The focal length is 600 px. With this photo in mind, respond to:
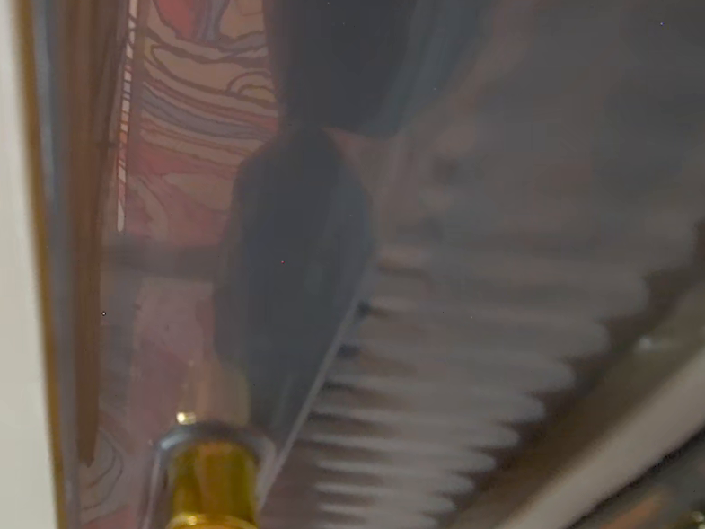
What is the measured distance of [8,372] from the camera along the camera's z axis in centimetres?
6.9

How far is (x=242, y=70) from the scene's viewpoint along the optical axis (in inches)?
2.14

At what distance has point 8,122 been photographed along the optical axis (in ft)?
0.15

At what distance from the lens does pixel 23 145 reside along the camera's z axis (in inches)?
1.91

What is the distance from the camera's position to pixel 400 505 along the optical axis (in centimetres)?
11.7

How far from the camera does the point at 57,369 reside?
7.1cm
